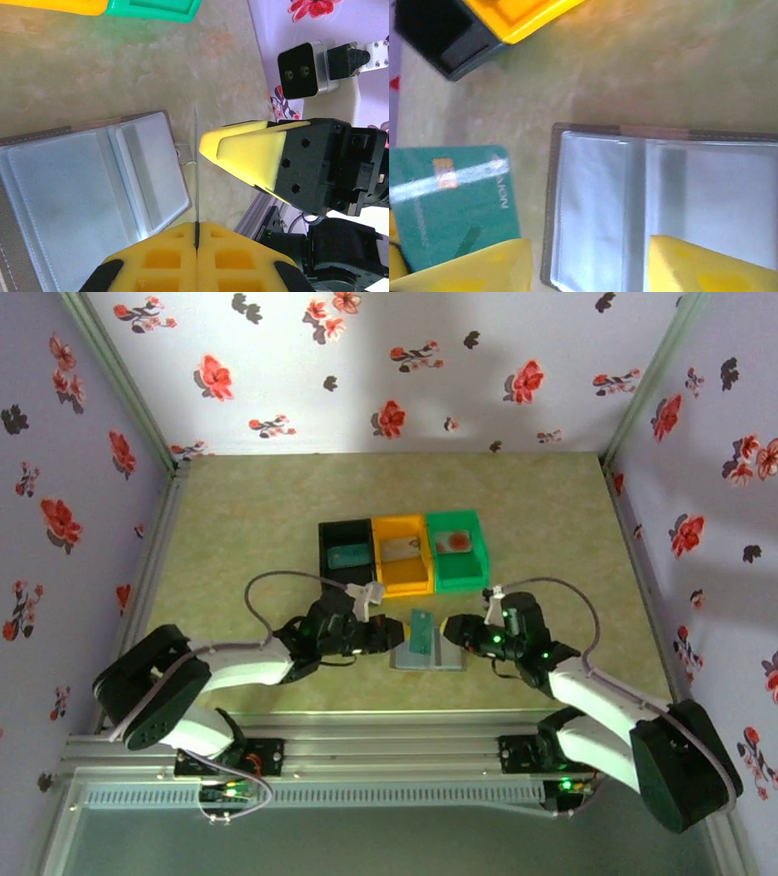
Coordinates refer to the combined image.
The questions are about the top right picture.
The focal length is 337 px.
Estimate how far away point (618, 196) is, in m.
0.167
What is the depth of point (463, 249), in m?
0.119
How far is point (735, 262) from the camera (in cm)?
7.3
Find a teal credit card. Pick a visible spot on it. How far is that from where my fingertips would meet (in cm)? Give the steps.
Where the fingertips would meet: at (589, 253), depth ≈ 9.3 cm
Teal credit card: at (447, 207), depth ≈ 11.8 cm
Ahead = object depth - fingertip depth = 11.8 - 9.3 = 2.5 cm
Right of the fingertips ≈ -5.0 cm
Down from the fingertips ≈ -0.6 cm
Total distance = √(ahead² + right² + down²) = √(2.5² + (-5.0)² + (-0.6)²) = 5.6 cm
